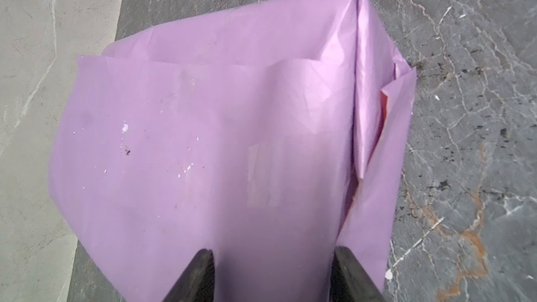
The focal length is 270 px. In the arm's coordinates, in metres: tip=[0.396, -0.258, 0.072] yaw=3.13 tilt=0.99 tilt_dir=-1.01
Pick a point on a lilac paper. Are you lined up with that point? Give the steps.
Lilac paper: pixel (232, 128)
Spot straight below the gripper: (271, 271)
Gap right in the picture ≈ -0.007 m
Gap up in the picture ≈ 0.046 m
Picture right, in the arm's axes = (cos(yaw), sin(yaw)) = (cos(3.13), sin(3.13)) = (-1.000, 0.012)
Picture up, in the arm's axes = (-sin(yaw), cos(yaw)) = (-0.012, -1.000)
Move = gap right × picture right + gap up × picture up = -0.007 × (-1.000, 0.012) + 0.046 × (-0.012, -1.000) = (0.006, -0.046) m
Target = tip + move = (0.396, -0.258) + (0.006, -0.046) = (0.402, -0.304) m
Length of the move = √(0.006² + (-0.046)²) = 0.046 m
Lined up (within 0.02 m)? 0.046 ≥ 0.02, so no
